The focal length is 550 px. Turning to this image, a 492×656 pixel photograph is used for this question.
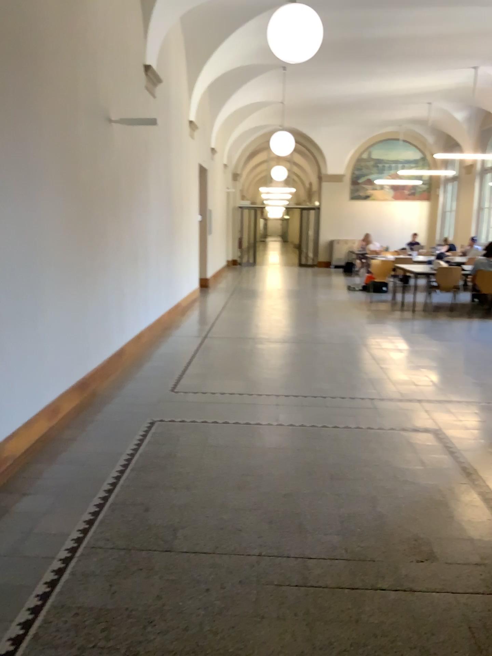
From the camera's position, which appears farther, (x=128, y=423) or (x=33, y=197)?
(x=128, y=423)

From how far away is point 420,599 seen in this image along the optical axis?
2205 mm

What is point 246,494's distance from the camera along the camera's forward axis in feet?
9.91

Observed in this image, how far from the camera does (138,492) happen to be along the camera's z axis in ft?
9.91

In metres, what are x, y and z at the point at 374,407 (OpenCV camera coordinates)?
(1.05, 0.70, 4.49)

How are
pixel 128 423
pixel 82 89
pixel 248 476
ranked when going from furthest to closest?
pixel 82 89, pixel 128 423, pixel 248 476

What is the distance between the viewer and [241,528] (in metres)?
2.69

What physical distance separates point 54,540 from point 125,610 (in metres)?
0.62

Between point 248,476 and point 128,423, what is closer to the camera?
point 248,476

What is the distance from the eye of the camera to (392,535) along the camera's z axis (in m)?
2.65

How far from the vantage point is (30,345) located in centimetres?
347

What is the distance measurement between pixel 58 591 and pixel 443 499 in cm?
198

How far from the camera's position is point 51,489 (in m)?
3.02

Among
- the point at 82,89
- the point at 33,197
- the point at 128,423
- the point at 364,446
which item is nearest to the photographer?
the point at 33,197

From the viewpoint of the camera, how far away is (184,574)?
2336 millimetres

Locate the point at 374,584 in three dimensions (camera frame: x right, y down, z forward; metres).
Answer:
(0.54, 1.09, 2.30)

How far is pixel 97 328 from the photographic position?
485 centimetres

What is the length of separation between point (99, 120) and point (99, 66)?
1.53ft

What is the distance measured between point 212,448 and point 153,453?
385mm

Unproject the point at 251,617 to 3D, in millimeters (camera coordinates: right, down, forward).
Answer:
(23, 1122, 2088)

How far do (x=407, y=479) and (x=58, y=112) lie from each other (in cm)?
334

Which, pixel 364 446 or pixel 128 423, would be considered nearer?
pixel 364 446

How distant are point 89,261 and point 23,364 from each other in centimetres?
143
